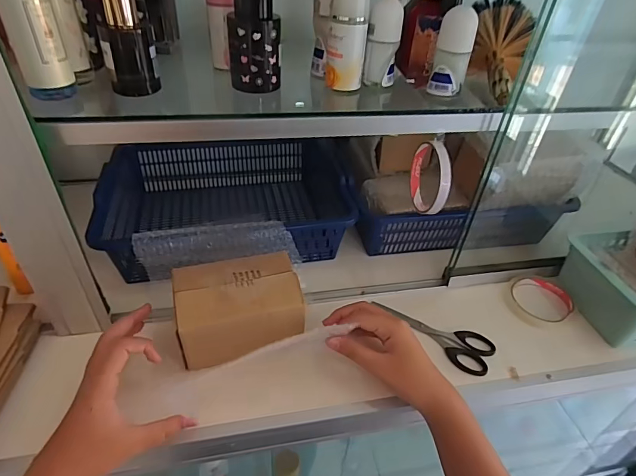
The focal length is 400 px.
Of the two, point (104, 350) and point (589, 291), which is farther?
point (589, 291)

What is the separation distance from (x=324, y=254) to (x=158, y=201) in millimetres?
308

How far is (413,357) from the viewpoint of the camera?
16.06 inches

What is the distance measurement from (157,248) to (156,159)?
0.273 metres

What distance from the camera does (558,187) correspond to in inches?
22.19

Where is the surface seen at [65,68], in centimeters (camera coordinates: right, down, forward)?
(-23.7, -16.0, 37.7)

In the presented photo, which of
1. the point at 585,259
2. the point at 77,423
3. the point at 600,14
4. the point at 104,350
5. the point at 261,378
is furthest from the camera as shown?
the point at 600,14

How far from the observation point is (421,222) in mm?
562

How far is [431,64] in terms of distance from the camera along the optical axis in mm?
439

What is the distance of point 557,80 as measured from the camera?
2.022m

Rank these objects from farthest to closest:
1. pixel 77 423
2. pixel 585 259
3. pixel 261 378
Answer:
pixel 585 259 → pixel 261 378 → pixel 77 423

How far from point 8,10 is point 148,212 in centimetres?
36.3

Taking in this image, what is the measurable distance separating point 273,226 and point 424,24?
0.936 ft

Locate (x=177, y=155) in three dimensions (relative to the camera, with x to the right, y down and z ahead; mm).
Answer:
(-249, -145, 712)

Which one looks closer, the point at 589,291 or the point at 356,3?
the point at 356,3

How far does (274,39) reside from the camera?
39.9 cm

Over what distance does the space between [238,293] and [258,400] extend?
12.7 cm

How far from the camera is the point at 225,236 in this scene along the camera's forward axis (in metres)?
0.503

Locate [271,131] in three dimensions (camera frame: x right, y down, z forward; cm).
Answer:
(-6.8, -15.6, 59.0)

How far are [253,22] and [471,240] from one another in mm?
430

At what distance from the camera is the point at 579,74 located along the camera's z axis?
74.99 inches

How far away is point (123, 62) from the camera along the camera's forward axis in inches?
15.06

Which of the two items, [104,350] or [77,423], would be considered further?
[104,350]
